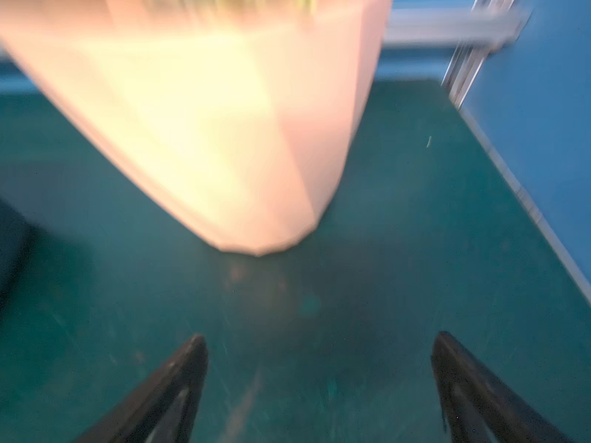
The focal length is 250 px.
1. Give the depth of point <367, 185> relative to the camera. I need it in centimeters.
26.9 cm
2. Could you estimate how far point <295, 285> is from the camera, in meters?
0.217 m
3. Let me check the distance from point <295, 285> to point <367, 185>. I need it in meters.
0.130 m
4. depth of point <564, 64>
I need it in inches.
9.3 in
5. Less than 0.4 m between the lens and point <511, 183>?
yes
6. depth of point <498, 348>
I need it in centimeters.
18.3 cm
